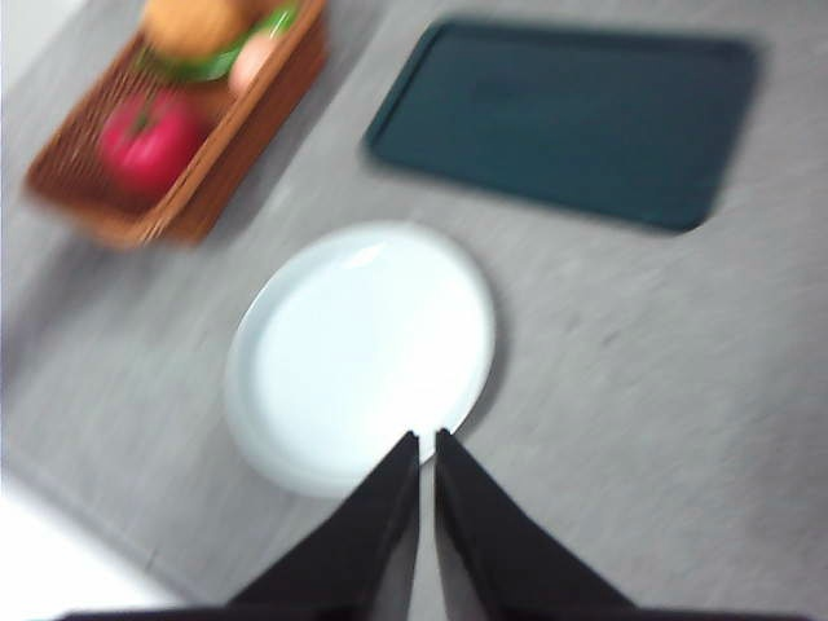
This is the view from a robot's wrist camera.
Q1. Tell me whether the white plate at column 362, row 349 is left or right of the end effector.
A1. left

Q2. gripper pushed 610 mm where it points... still short of the white plate at column 362, row 349? (Y/N)
A2. N

